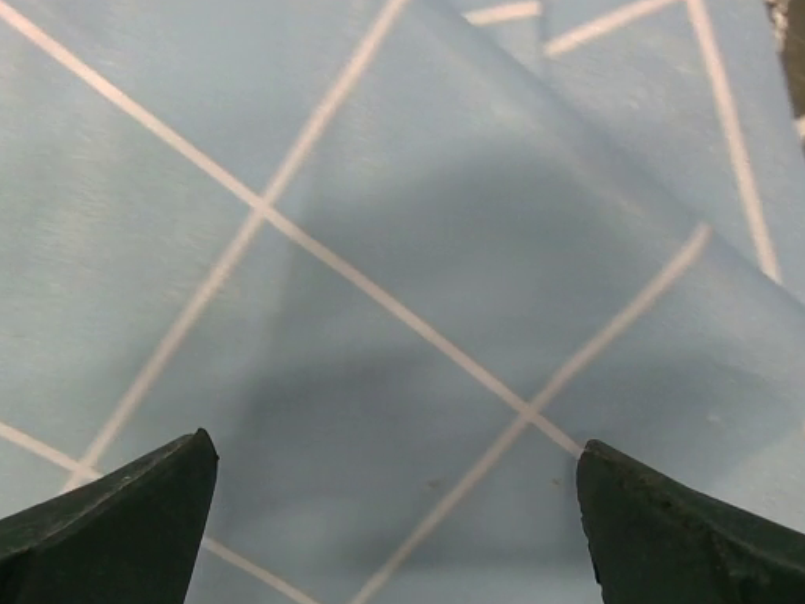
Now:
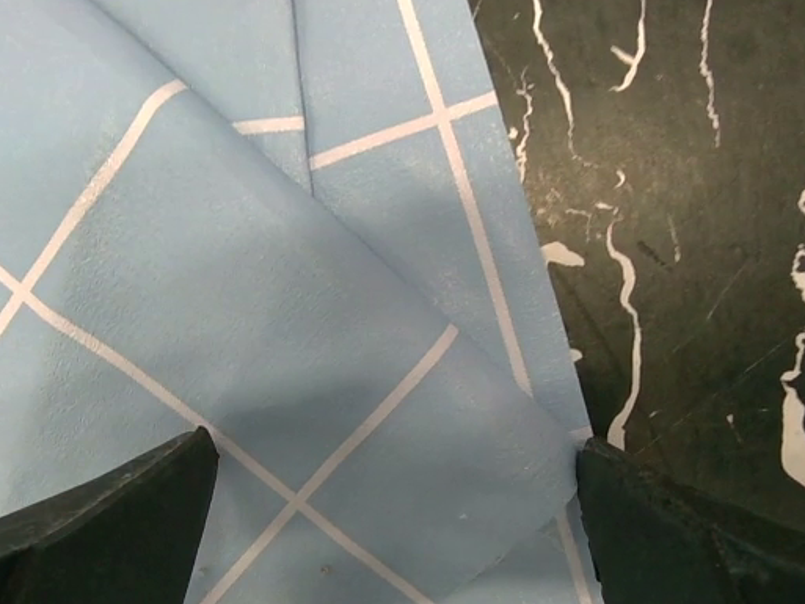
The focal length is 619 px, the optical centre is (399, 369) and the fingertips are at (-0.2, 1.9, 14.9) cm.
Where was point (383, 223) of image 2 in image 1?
[623, 111]
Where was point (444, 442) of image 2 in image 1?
[690, 343]
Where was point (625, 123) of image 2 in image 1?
out of view
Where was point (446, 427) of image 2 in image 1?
[692, 327]
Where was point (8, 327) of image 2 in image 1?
[248, 243]
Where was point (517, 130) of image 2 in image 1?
out of view
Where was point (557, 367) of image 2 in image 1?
out of view
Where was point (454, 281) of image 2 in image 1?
[699, 170]
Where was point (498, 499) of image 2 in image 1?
[746, 399]
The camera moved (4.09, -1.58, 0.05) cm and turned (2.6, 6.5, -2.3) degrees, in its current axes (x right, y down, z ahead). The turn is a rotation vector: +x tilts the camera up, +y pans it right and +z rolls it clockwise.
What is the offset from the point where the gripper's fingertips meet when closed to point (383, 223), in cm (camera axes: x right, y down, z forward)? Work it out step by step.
In image 1: (623, 111)
Lens distortion: small
Without the rotation = (623, 111) rotated by (-2.6, -6.5, 2.3) degrees = (552, 159)
Parallax in x = 552 − 383 = 169 px
Pixels from centre = 552 − 399 = 153 px
Depth = (focal length × move right − pixels from centre × move ahead) ÷ parallax = (619 × 4.09 − 153 × 0.05) ÷ 169 = (2531.71 − 7.65) ÷ 169 = 2524.06 ÷ 169 = 14.9 cm
Right of the camera = (x − centre x) × depth ÷ focal length = (383 − 399) × 14.9 ÷ 619 = -0.4 cm
Down from the camera = (y − centre y) × depth ÷ focal length = (223 − 369) × 14.9 ÷ 619 = -3.5 cm
Offset = (right, down, depth) − fingertips = (-0.4, -3.5, 14.9) − (-0.2, 1.9, 14.9) = (-0.2, -5.4, 0.0) cm
If I closed now, would that point be between the fingertips? no
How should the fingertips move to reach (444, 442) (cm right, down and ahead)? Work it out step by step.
In image 1: (690, 343)
Lens distortion: small
Without the rotation = (690, 343) rotated by (-2.6, -6.5, 2.3) degrees = (608, 381)
Parallax in x = 608 − 444 = 164 px
Pixels from centre = 608 − 399 = 209 px
Depth = (focal length × move right − pixels from centre × move ahead) ÷ parallax = (619 × 4.09 − 209 × 0.05) ÷ 164 = (2531.71 − 10.45) ÷ 164 = 2521.26 ÷ 164 = 15.4 cm
Right of the camera = (x − centre x) × depth ÷ focal length = (444 − 399) × 15.4 ÷ 619 = 1.1 cm
Down from the camera = (y − centre y) × depth ÷ focal length = (442 − 369) × 15.4 ÷ 619 = 1.8 cm
Offset = (right, down, depth) − fingertips = (1.1, 1.8, 15.4) − (-0.2, 1.9, 14.9) = (1.3, -0.1, 0.5) cm
If I closed now, would that point be between the fingertips? yes
